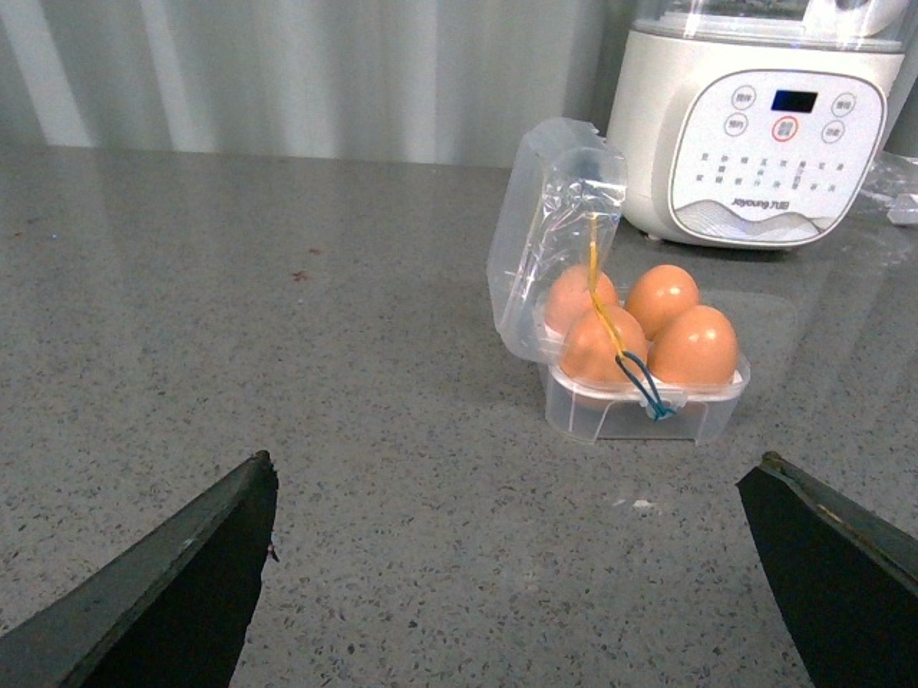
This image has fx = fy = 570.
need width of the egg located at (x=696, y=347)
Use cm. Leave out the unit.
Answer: 3.9
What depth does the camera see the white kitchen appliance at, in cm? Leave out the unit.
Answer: 42.4
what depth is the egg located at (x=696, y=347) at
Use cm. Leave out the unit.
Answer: 26.5
